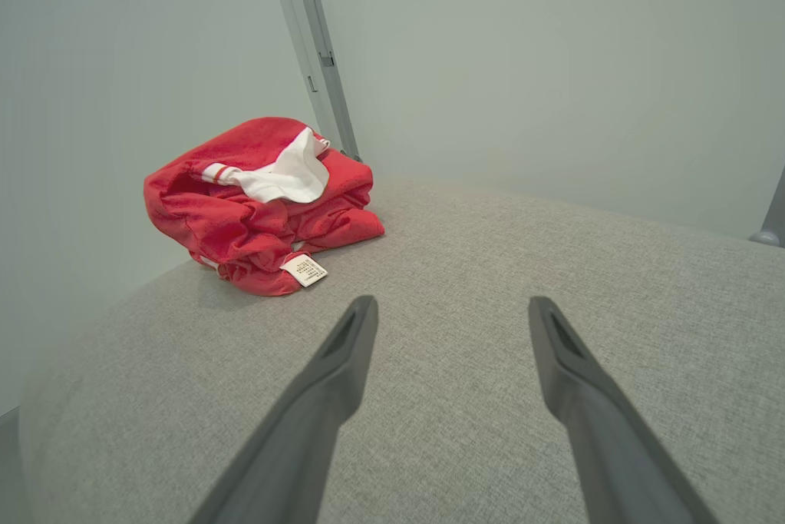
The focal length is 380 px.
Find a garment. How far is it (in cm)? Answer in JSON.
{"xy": [254, 200], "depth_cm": 32.2}
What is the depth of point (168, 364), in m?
0.288
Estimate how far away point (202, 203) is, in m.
0.298
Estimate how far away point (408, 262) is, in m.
0.336
